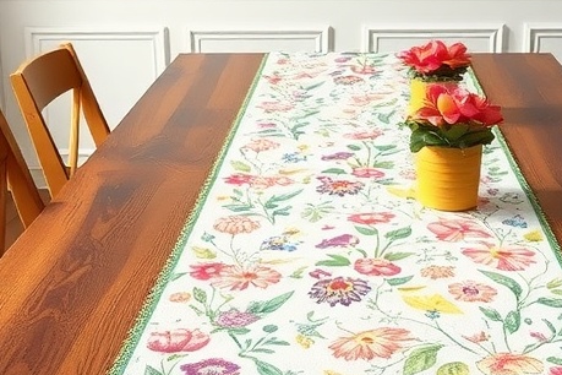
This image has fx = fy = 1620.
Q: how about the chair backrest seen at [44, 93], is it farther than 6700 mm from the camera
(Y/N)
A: N
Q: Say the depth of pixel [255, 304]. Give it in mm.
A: 2515 mm
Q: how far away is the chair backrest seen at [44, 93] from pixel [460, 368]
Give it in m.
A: 1.177 m
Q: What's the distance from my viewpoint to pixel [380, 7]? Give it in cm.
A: 450.0 cm
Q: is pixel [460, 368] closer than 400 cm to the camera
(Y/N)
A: Y
